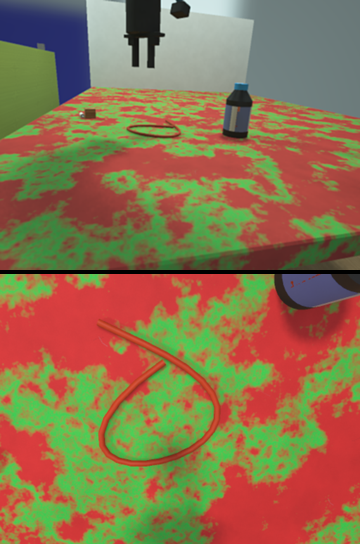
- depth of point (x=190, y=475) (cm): 27.5
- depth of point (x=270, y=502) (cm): 29.2
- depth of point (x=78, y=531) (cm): 27.7
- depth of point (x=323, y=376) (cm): 26.6
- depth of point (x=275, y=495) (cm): 29.1
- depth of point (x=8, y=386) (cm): 23.5
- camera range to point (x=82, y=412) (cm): 24.8
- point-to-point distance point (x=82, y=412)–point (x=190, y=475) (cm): 13.0
